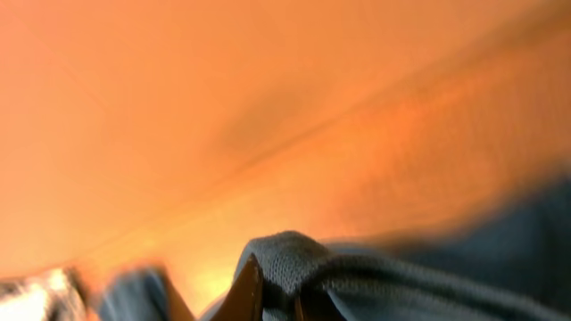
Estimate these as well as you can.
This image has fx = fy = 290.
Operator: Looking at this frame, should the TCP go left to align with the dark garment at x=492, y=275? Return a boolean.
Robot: False
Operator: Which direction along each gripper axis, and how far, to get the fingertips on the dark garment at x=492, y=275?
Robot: 13.7 centimetres to the right, 7.6 centimetres down, 6.8 centimetres forward
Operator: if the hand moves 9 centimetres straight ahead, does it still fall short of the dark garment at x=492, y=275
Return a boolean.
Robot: False
